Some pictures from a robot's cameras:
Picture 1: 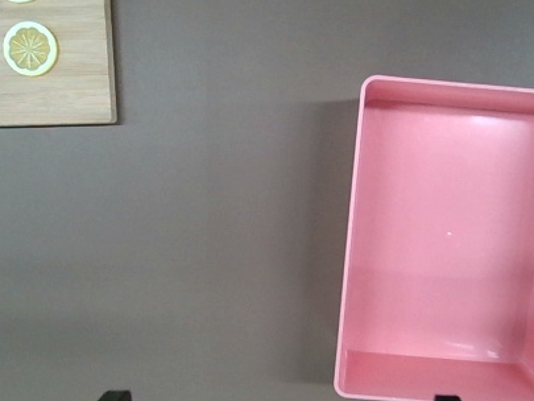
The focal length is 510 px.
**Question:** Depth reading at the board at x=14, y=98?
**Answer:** I'd say 608 mm.

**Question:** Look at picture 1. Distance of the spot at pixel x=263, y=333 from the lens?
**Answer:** Around 615 mm.

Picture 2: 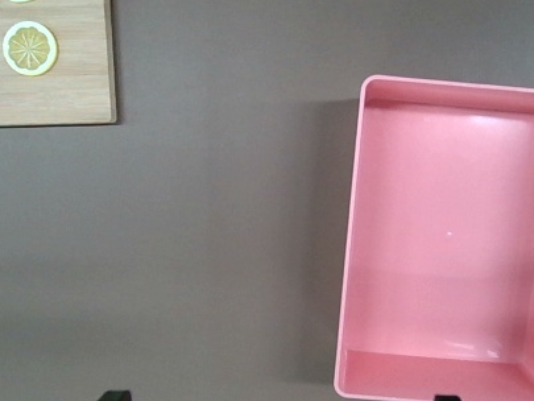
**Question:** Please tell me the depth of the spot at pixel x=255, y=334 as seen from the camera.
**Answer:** 616 mm from the camera.

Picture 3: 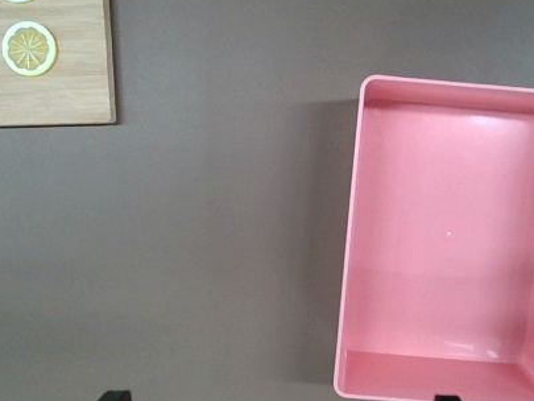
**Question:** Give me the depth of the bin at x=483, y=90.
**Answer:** The depth is 483 mm.

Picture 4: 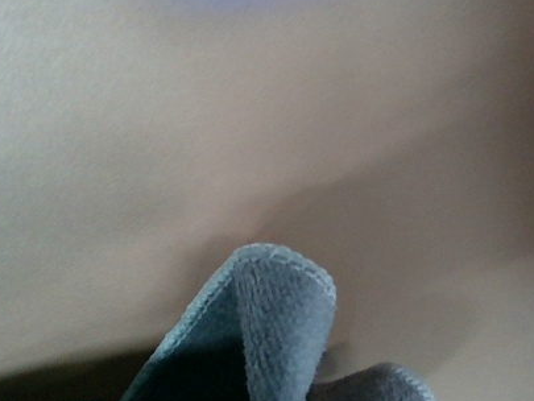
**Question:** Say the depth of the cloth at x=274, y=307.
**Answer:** 136 mm, roughly.

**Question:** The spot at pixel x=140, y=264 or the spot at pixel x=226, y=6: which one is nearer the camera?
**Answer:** It looks like the spot at pixel x=226, y=6 is nearer.

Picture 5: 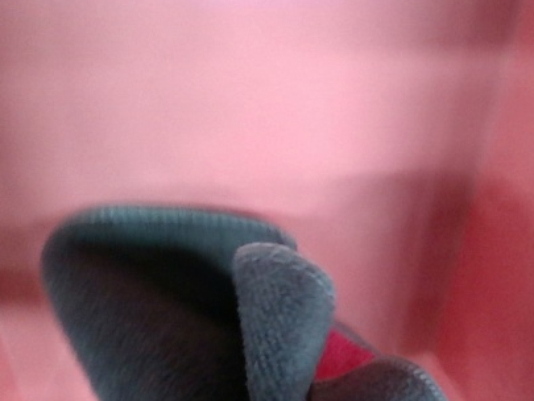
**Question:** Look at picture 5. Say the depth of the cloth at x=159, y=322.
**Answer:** Depth: 185 mm.

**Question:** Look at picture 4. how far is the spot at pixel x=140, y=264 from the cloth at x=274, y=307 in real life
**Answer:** Approximately 68 mm.

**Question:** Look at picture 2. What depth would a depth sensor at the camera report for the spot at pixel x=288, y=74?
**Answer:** About 583 mm.

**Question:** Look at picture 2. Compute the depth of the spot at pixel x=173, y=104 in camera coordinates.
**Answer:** Roughly 601 mm from the viewpoint.

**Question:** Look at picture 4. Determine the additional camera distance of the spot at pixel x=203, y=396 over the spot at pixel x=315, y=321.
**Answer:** 42 mm behind.

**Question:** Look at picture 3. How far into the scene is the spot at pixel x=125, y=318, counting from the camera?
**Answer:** I'd estimate 632 mm.

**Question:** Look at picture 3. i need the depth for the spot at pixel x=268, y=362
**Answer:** I'd estimate 617 mm.

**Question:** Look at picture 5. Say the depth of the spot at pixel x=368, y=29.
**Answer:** Roughly 186 mm.

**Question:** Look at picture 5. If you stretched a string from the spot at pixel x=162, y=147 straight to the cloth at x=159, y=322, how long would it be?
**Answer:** About 69 mm.

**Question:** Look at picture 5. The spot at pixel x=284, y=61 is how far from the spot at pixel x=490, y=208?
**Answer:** Close to 103 mm.

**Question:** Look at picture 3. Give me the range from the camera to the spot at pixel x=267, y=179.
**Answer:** About 597 mm from the camera.

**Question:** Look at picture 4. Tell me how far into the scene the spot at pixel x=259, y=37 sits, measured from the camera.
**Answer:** Depth: 157 mm.

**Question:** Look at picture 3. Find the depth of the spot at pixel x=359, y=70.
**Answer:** That's 572 mm.

